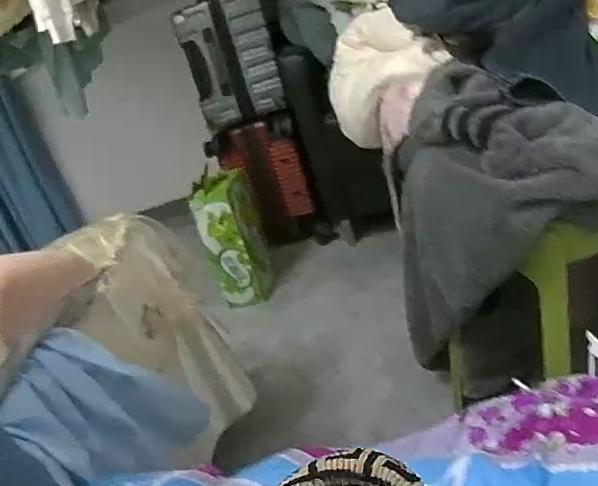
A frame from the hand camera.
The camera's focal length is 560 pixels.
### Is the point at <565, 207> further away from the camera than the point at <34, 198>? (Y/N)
N.

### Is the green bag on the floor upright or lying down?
Standing upright

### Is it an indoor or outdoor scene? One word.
Indoor

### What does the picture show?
A cluttered room with stacked suitcases, a green patterned bag on a grey floor, a dark grey blanket draped over a green stool, and colourful fabric in the foreground.

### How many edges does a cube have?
A cube has 12 edges.

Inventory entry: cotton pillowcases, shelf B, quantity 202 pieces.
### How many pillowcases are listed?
202 pieces

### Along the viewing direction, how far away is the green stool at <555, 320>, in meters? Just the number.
0.696

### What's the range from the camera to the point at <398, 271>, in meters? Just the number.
1.503

